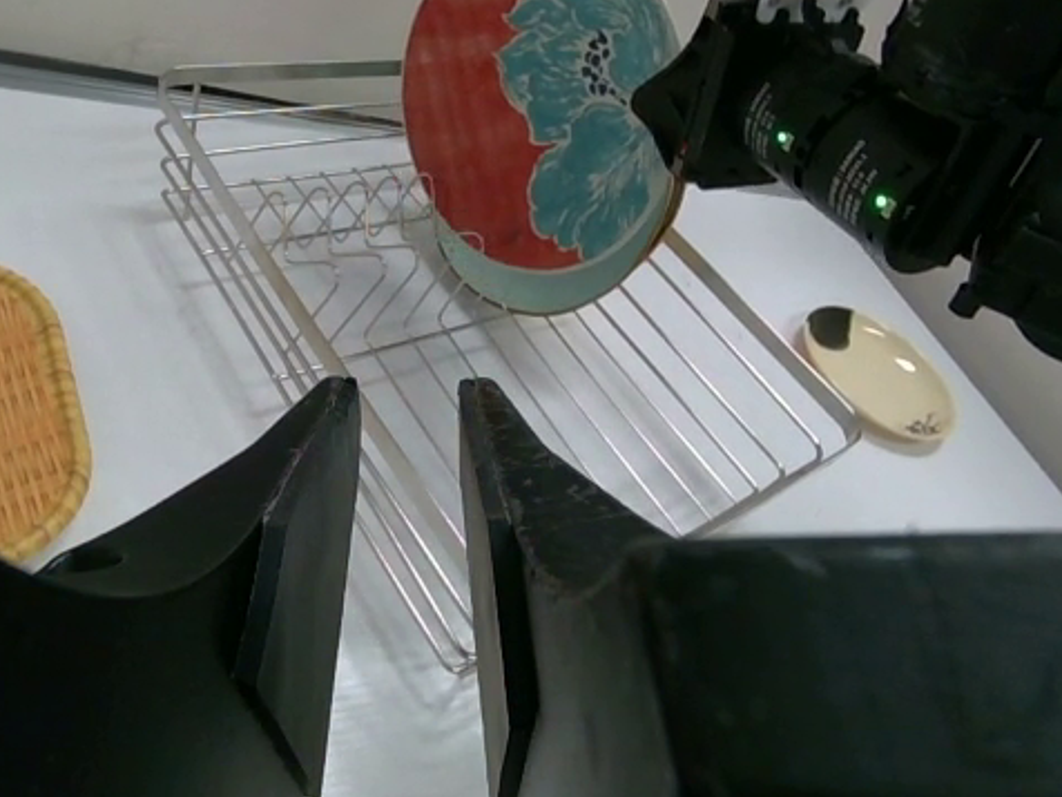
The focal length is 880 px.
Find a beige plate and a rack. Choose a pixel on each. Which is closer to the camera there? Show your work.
Beige plate: at (866, 360), depth ≈ 79.2 cm
Rack: at (659, 385), depth ≈ 66.8 cm
Depths: 66.8 < 79.2
Closer: rack
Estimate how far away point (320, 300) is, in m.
0.603
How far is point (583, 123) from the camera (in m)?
0.521
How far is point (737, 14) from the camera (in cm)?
37.3
